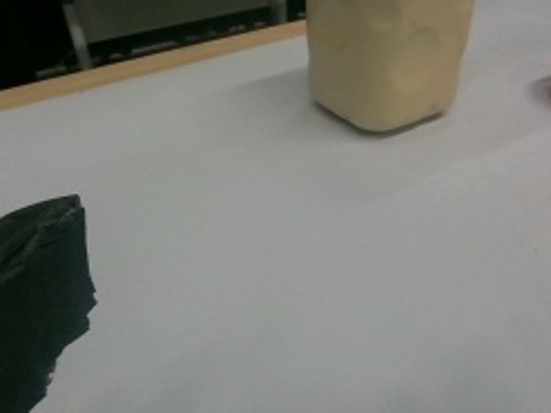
i need the depth for the spot at <208, 255>
23.3 cm

From the camera's point of view, is the spot at <242, 54> or the spot at <291, 1> farther away?
the spot at <291, 1>

What depth would a depth sensor at the camera report for the spot at <168, 367>?
18.6 cm

What depth does the camera see the spot at <166, 1> at?
166.9 cm

Determine whether the spot at <458, 262> or the spot at <79, 123> is closer to the camera.
the spot at <458, 262>

How far do you reckon the spot at <242, 54> is from the spot at <168, 367>?
32.5 cm

